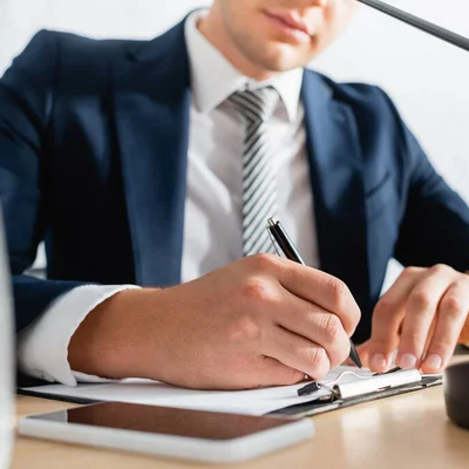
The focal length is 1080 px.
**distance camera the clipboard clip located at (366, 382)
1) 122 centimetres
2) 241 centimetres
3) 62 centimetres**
3) 62 centimetres

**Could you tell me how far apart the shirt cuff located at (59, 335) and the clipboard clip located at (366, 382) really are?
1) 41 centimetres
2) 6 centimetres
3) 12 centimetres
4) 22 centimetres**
4) 22 centimetres

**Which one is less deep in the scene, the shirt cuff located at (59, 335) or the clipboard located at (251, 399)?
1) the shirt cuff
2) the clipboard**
2) the clipboard

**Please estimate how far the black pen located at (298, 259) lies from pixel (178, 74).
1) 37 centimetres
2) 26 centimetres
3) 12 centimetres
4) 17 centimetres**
1) 37 centimetres

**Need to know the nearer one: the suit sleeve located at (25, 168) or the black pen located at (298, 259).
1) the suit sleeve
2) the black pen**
2) the black pen

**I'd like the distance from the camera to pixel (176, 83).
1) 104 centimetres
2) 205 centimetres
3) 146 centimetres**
1) 104 centimetres

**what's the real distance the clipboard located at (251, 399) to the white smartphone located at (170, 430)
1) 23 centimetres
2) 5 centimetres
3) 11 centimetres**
3) 11 centimetres

